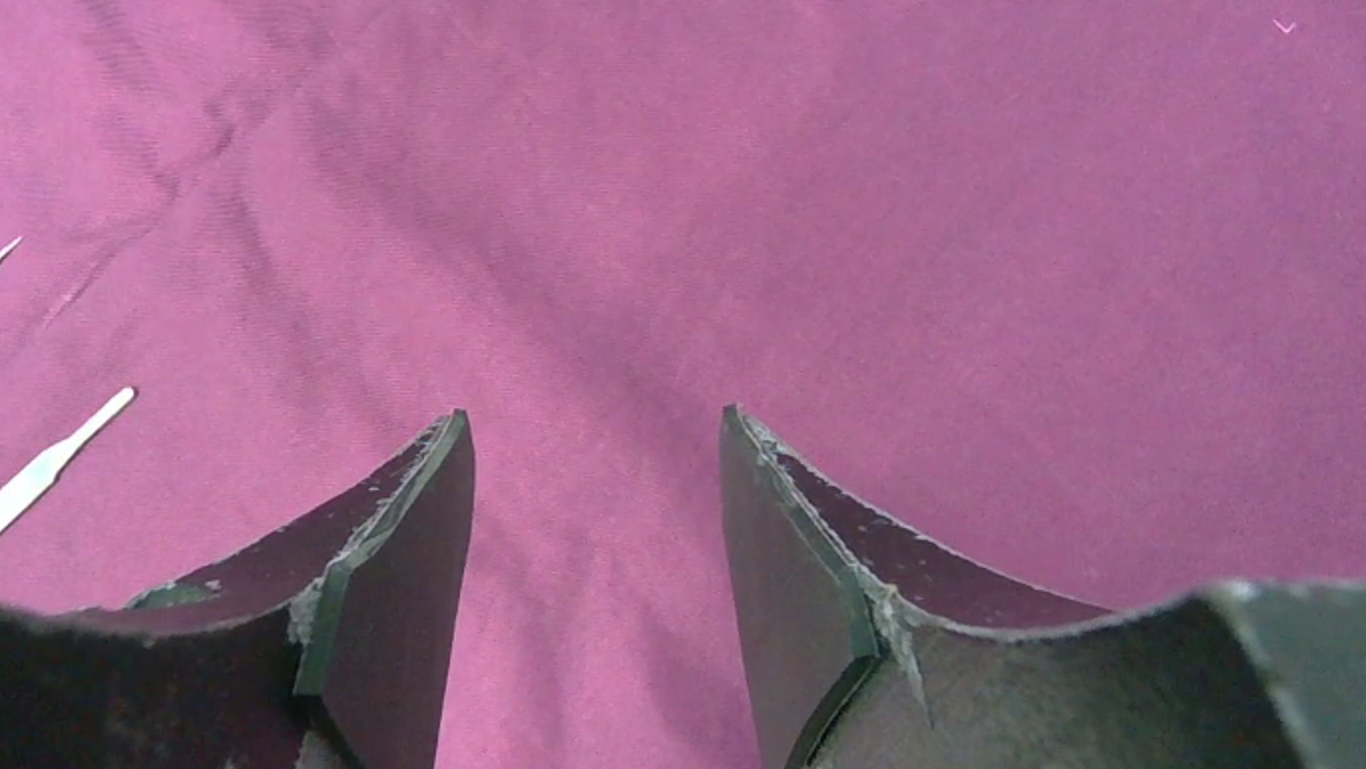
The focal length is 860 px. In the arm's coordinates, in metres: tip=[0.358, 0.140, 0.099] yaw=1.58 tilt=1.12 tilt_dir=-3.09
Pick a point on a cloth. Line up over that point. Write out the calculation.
Cloth: at (914, 152)
Spot straight below the gripper: (624, 472)
Error right in the picture ≈ 0.084 m
Error up in the picture ≈ 0.090 m
Picture right, in the arm's axes = (cos(yaw), sin(yaw)) = (cos(1.58), sin(1.58)) = (-0.009, 1.000)
Picture up, in the arm's axes = (-sin(yaw), cos(yaw)) = (-1.000, -0.009)
Move = error right × picture right + error up × picture up = 0.084 × (-0.009, 1.000) + 0.090 × (-1.000, -0.009) = (-0.091, 0.083) m
Goal = tip + move = (0.358, 0.140) + (-0.091, 0.083) = (0.267, 0.223) m
Distance to move = √((-0.091)² + 0.083²) = 0.123 m
Lined up to begin with (within 0.02 m)? 0.123 ≥ 0.02, so no
